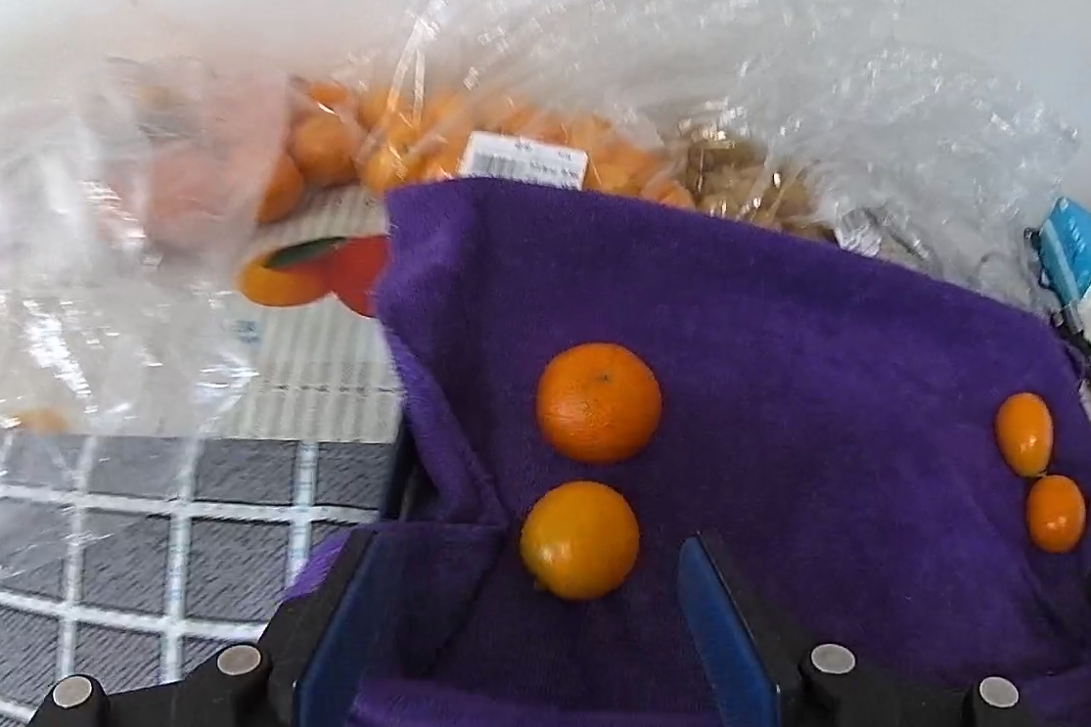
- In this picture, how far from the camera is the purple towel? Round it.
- 24cm
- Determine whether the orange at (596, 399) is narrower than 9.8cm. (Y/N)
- Y
